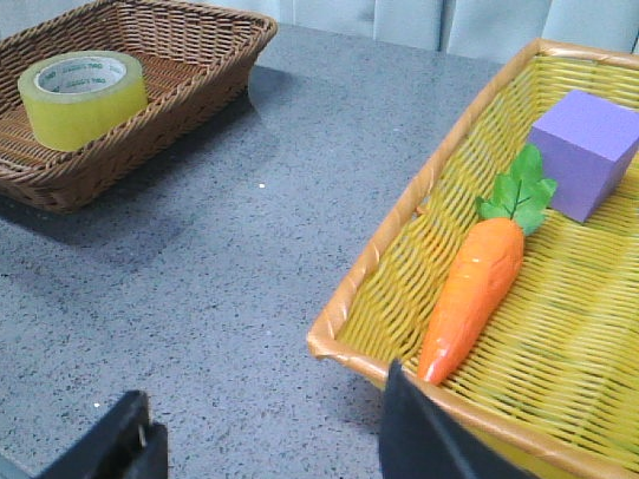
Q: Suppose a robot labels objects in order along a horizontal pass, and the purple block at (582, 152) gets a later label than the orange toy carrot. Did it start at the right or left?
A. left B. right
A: A
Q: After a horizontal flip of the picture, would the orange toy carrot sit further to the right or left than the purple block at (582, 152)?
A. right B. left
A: A
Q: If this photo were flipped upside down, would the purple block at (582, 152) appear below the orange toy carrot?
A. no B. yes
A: B
